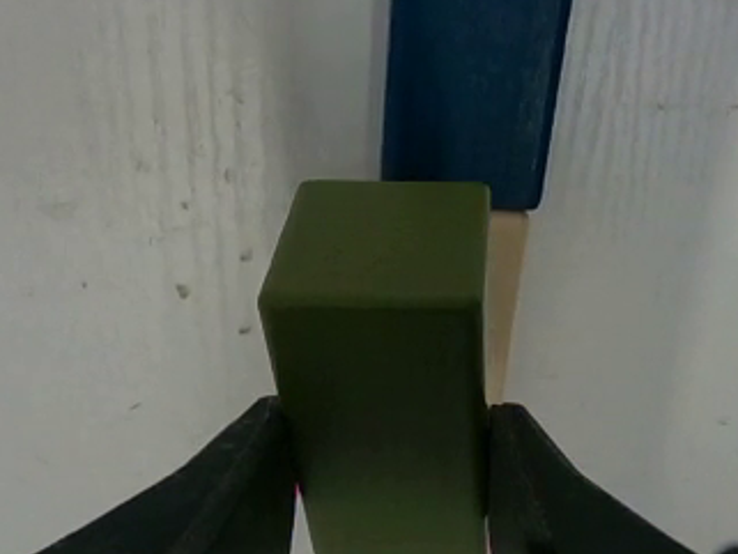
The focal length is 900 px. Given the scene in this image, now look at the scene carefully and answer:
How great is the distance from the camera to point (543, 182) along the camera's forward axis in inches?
6.45

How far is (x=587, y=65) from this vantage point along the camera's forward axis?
165 mm

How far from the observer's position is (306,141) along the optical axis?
0.173 meters

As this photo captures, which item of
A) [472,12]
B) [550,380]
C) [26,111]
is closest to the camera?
[472,12]

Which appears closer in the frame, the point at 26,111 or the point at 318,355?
the point at 318,355

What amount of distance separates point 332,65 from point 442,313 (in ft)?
0.222

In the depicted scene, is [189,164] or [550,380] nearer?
[189,164]

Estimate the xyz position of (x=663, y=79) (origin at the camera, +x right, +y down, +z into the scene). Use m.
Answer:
(0.055, -0.037, 0.166)

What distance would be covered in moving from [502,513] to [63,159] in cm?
10.8

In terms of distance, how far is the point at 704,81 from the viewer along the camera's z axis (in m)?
0.166

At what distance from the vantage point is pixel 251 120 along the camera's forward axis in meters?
0.172

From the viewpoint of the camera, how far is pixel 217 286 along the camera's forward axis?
0.617 ft

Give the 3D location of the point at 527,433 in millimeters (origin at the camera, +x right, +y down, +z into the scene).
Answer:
(23, 22, 126)

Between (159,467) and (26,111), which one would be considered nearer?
(26,111)

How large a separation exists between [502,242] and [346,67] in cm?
4.4

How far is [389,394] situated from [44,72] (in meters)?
0.091

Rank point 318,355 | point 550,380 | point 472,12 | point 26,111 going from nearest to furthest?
point 318,355, point 472,12, point 26,111, point 550,380

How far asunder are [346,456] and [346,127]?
0.216 feet

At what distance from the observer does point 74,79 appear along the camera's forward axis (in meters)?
0.168

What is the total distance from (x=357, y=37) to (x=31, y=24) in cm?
5.7

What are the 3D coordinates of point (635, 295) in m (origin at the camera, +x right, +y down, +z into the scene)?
(0.057, 0.004, 0.188)

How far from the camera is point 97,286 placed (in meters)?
0.189

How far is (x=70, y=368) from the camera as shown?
0.652ft
